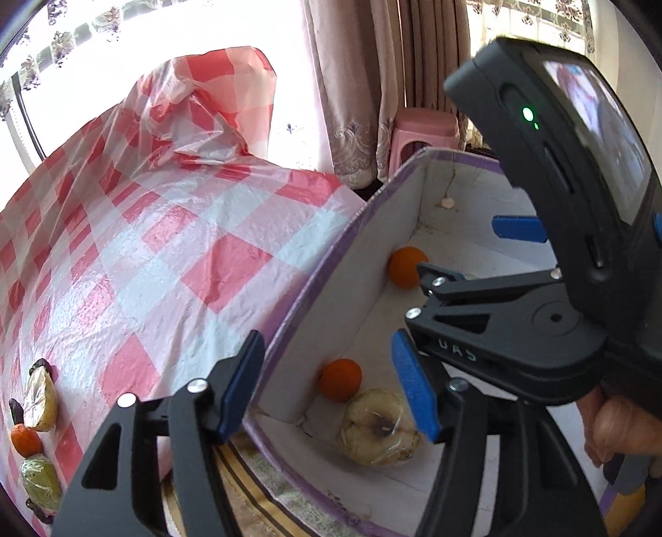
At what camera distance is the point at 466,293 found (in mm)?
97

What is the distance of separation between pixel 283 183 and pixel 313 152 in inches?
36.73

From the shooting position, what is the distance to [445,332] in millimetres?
85

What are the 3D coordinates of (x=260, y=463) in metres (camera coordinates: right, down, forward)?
(-0.040, 0.111, 0.113)

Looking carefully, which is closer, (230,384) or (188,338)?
(230,384)

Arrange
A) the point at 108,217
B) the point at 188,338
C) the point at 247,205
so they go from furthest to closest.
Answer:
the point at 108,217 > the point at 247,205 > the point at 188,338

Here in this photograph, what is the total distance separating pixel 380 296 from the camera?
27.2 centimetres

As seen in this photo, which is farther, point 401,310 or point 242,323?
point 401,310

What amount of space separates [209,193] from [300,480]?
0.264 metres

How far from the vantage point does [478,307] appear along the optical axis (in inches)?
3.18

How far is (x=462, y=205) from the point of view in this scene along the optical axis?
28.0 cm

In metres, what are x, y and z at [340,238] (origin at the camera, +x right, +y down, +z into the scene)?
(0.006, -0.020, 0.173)

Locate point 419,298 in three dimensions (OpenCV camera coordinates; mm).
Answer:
(94, 32, 262)

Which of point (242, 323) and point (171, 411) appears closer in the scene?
point (171, 411)

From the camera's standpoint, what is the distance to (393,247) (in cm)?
26.5

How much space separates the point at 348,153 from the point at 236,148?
2.814 ft

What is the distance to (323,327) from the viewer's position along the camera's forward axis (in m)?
0.179

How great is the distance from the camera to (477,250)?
0.292 m

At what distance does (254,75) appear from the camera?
0.265 meters

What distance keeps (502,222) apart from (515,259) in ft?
0.534

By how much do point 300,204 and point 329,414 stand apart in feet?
0.594

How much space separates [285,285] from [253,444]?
103 millimetres

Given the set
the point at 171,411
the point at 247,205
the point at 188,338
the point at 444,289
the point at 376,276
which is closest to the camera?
the point at 171,411
